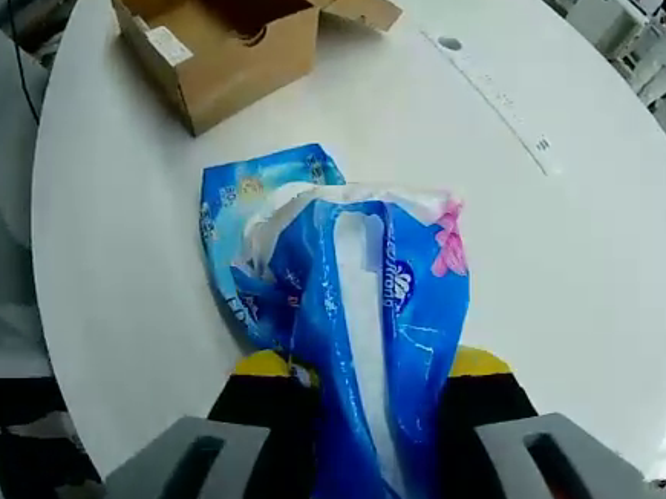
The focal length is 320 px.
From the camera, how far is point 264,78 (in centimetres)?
28.6

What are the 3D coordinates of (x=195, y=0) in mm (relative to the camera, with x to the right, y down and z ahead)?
(-236, -377, 364)

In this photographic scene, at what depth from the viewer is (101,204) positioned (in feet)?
0.826

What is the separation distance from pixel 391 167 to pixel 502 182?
5.08 inches

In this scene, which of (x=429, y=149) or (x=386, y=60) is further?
(x=386, y=60)

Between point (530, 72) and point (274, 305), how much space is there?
1.786 feet

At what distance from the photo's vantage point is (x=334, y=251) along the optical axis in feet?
0.275

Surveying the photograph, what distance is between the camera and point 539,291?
271 mm

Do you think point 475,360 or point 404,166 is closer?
point 475,360

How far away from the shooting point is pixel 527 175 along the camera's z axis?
0.318 metres

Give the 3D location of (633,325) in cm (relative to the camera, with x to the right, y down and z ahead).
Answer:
(36.6, 11.6, 26.6)

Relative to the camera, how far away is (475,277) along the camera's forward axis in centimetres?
27.0

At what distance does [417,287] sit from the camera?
85mm

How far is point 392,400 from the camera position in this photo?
0.071 metres

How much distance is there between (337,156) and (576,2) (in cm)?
310.8

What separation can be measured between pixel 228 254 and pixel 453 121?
283 millimetres

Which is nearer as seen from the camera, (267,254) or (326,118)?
(267,254)
